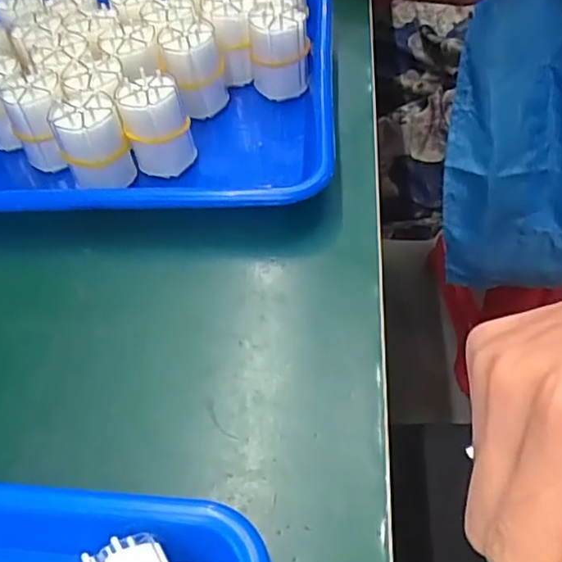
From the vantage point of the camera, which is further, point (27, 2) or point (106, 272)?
point (27, 2)

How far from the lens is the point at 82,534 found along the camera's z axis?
259 mm

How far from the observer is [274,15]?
16.48 inches

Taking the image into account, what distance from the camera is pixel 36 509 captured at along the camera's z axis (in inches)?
10.44

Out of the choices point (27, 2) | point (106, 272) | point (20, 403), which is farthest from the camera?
point (27, 2)

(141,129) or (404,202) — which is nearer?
(141,129)

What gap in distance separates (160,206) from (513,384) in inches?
9.92

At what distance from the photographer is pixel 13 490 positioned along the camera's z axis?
0.27 meters

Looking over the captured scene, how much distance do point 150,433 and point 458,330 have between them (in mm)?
904

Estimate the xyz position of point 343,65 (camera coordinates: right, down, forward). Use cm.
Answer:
(4.8, -16.5, 48.2)

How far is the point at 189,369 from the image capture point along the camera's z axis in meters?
0.33

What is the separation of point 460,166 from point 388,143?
3.50 inches

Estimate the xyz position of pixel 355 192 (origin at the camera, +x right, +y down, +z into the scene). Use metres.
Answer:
(0.046, -0.056, 0.398)

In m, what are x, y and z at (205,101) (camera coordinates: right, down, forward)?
(-0.053, -0.124, 0.436)

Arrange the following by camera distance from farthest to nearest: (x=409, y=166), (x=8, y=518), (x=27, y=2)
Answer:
(x=409, y=166) → (x=27, y=2) → (x=8, y=518)

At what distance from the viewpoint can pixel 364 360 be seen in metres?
0.33

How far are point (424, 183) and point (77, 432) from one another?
0.53m

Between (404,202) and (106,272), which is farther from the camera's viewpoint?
(404,202)

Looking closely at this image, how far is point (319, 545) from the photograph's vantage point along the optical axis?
27.4 centimetres

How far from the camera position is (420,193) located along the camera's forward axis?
74.6cm

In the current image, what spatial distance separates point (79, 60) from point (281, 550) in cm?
31.9

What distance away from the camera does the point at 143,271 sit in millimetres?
381

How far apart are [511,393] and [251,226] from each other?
23.1 cm
